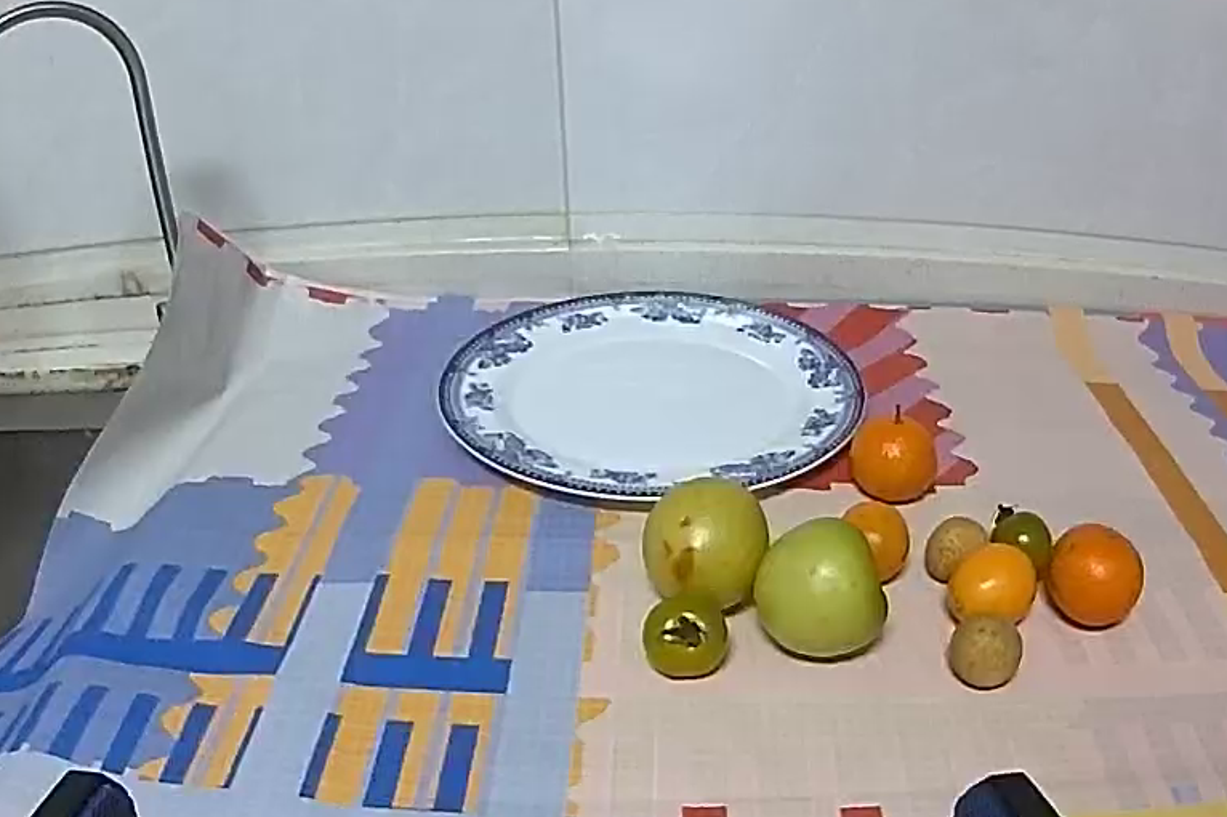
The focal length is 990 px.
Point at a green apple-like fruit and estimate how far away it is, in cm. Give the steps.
Location: (816, 591)
Endpoints: (807, 661), (840, 516)
Size in the image = sqrt((840 - 807)**2 + (661 - 516)**2) = 149 px
Actual size ~ 5.2 cm
Distance from the camera = focal length * actual size / size in the image = 990 * 5.2 / 149 = 34.6 cm
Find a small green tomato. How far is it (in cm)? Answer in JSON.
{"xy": [681, 633], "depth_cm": 33.8}
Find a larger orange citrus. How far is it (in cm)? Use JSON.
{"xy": [1093, 575], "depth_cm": 33.4}
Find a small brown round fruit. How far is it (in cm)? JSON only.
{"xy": [984, 651], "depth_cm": 32.1}
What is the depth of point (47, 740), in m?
0.322
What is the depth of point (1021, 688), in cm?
32.6
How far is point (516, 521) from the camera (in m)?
0.430
